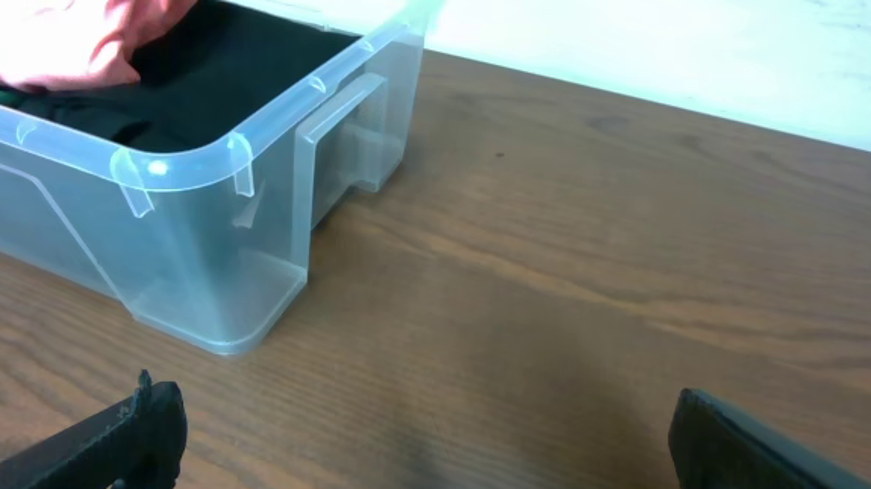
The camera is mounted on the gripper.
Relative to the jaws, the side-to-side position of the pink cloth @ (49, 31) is 0.19 metres left.
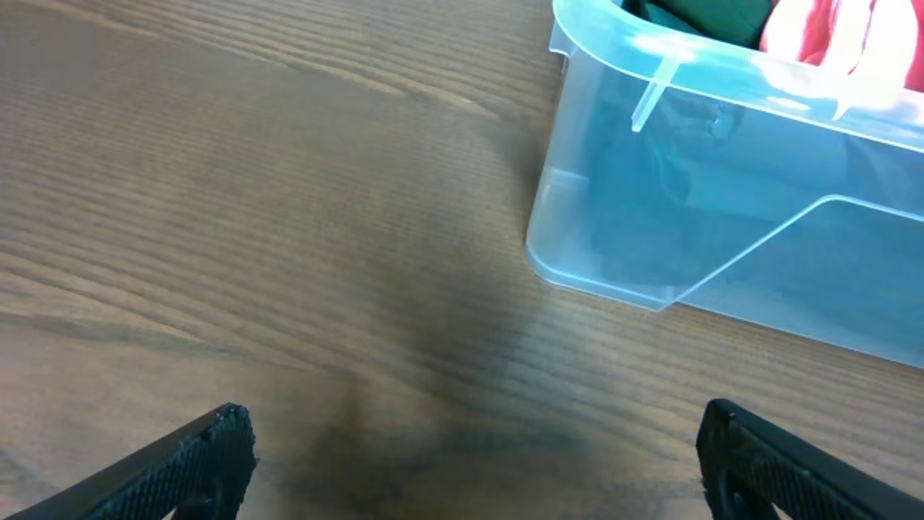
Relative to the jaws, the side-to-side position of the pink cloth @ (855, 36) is 0.13 metres right.
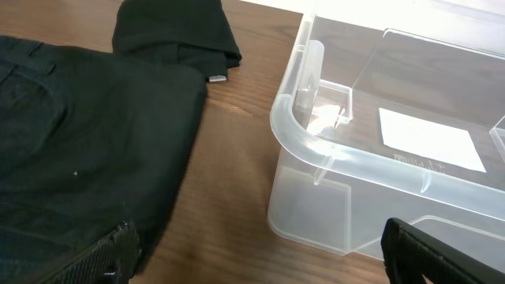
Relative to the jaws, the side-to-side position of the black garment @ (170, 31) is 0.11 metres left.
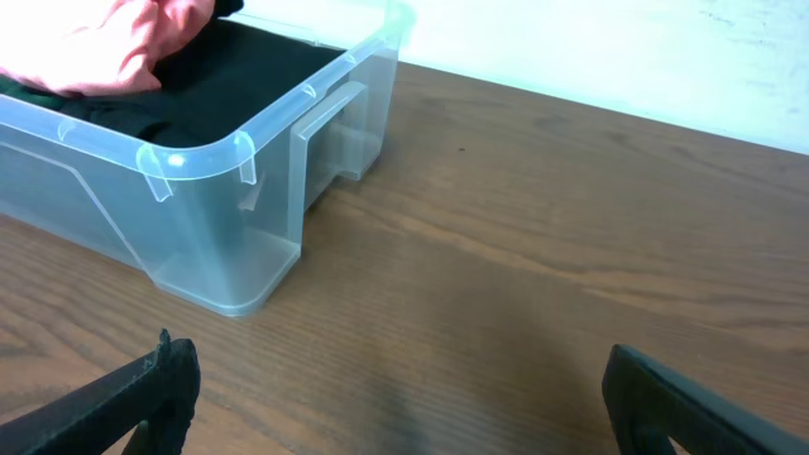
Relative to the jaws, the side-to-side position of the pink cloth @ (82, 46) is 0.20 metres left.
